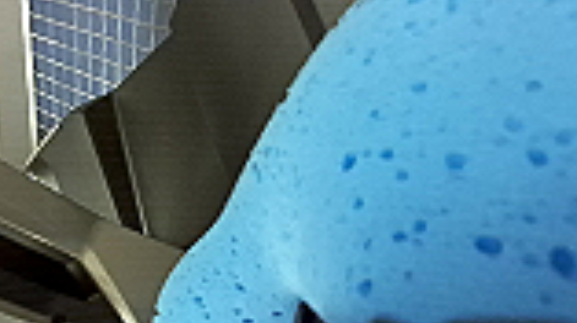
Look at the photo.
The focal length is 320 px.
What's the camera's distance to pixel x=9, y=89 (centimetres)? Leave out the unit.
85.5
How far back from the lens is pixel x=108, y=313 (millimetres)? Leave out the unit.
202
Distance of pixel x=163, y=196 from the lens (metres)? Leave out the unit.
0.384
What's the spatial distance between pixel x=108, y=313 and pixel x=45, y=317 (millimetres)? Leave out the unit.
34
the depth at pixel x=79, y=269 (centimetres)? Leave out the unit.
21.2
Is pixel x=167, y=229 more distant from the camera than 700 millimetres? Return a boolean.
False
